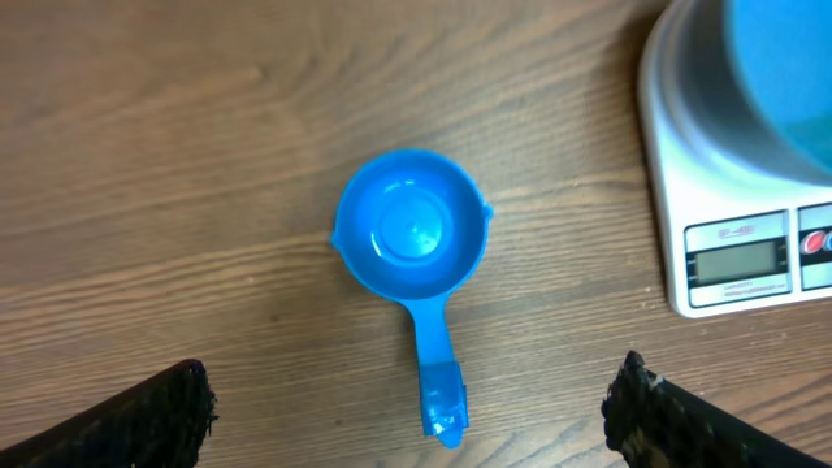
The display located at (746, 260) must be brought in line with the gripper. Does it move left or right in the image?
left
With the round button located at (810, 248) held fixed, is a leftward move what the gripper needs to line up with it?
no
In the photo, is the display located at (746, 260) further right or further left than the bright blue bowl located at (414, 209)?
right
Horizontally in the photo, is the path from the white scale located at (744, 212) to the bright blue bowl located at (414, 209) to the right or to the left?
left
